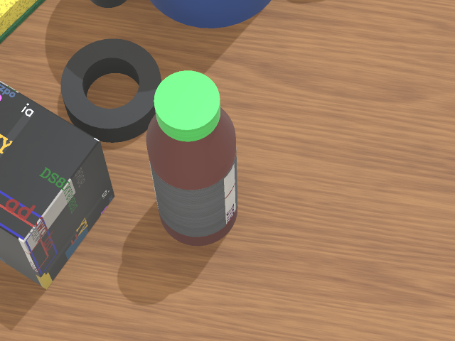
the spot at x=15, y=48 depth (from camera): 75.3 cm
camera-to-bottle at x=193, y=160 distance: 60.5 cm
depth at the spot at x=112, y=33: 75.6 cm
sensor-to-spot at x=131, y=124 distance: 71.3 cm
